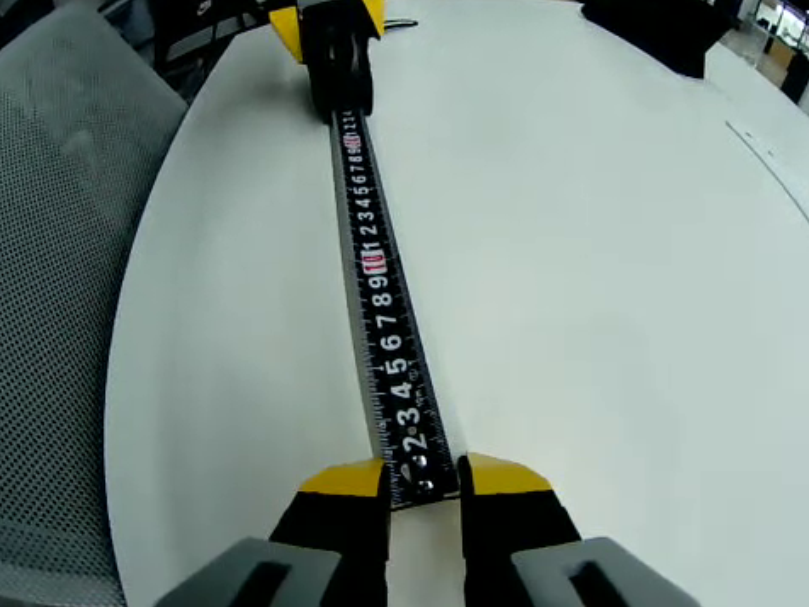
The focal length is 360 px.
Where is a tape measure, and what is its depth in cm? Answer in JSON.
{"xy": [398, 395], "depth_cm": 12.6}
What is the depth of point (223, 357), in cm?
15.2
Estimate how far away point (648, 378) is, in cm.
13.9
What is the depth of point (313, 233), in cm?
18.8
